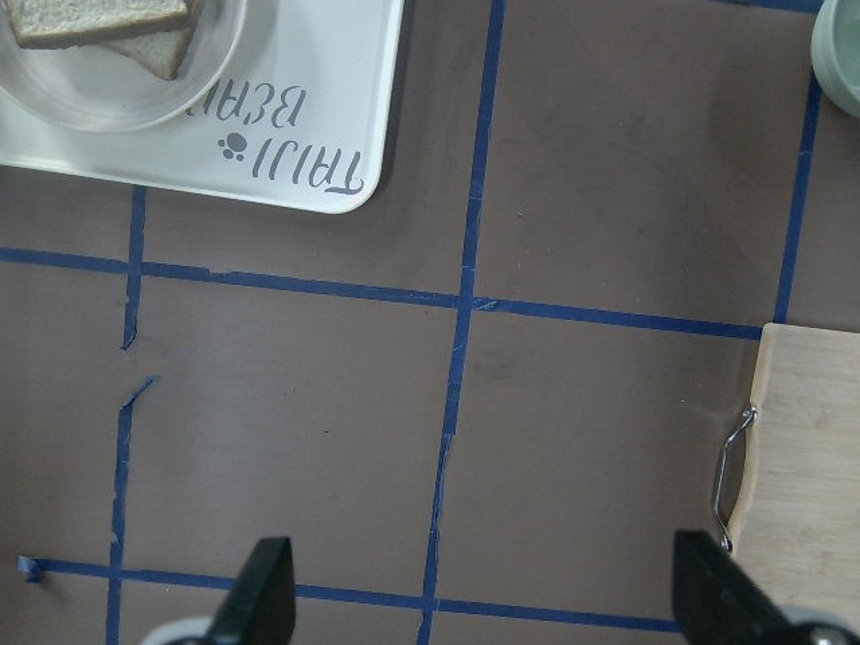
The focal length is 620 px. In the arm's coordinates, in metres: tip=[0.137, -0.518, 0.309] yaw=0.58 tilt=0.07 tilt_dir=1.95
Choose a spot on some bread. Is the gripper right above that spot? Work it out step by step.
Bread: pixel (43, 23)
Where the gripper would land: (444, 381)
Offset right in the image ≈ -0.248 m
Offset up in the image ≈ 0.240 m
Image right, in the arm's axes = (cos(yaw), sin(yaw)) = (cos(0.58), sin(0.58)) = (0.836, 0.548)
Image up, in the arm's axes = (-sin(yaw), cos(yaw)) = (-0.548, 0.836)
Move = offset right × image right + offset up × image up = -0.248 × (0.836, 0.548) + 0.240 × (-0.548, 0.836) = (-0.339, 0.065) m
New position = tip + move = (0.137, -0.518) + (-0.339, 0.065) = (-0.202, -0.453) m
Length of the move = √((-0.339)² + 0.065²) = 0.345 m
Lined up (within 0.02 m)? 0.345 ≥ 0.02, so no
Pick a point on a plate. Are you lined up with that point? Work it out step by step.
Plate: pixel (88, 88)
Where the gripper would land: (444, 381)
Offset right in the image ≈ -0.251 m
Offset up in the image ≈ 0.218 m
Image right, in the arm's axes = (cos(yaw), sin(yaw)) = (cos(0.58), sin(0.58)) = (0.836, 0.548)
Image up, in the arm's axes = (-sin(yaw), cos(yaw)) = (-0.548, 0.836)
Move = offset right × image right + offset up × image up = -0.251 × (0.836, 0.548) + 0.218 × (-0.548, 0.836) = (-0.329, 0.045) m
New position = tip + move = (0.137, -0.518) + (-0.329, 0.045) = (-0.192, -0.473) m
Length of the move = √((-0.329)² + 0.045²) = 0.332 m
Lined up (within 0.02 m)? 0.332 ≥ 0.02, so no
